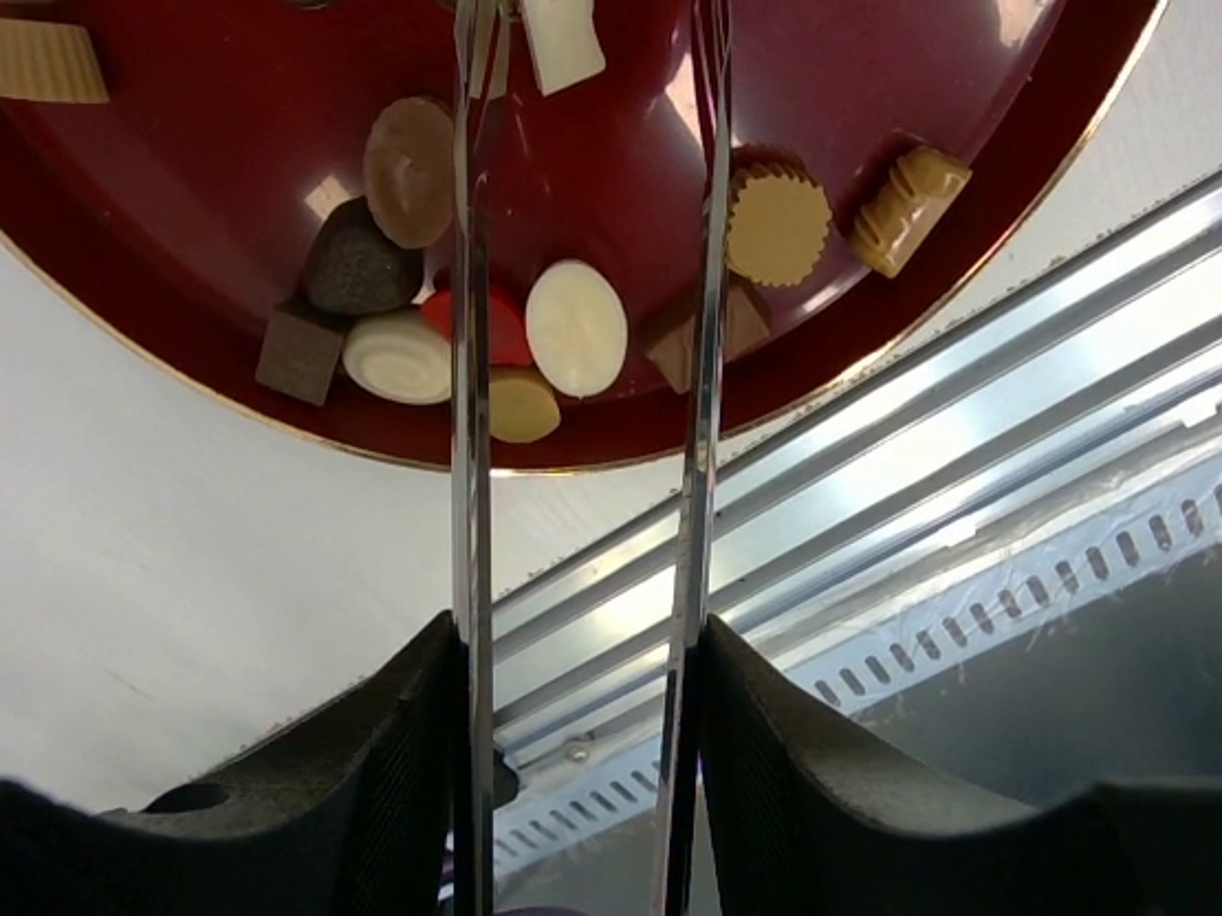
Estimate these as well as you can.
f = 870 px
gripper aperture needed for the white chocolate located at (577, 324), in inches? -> 1 inch
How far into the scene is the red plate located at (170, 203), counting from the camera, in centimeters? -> 23 centimeters
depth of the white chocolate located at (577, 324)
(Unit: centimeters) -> 24 centimeters
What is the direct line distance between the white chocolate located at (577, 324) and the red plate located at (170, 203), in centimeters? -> 12 centimeters
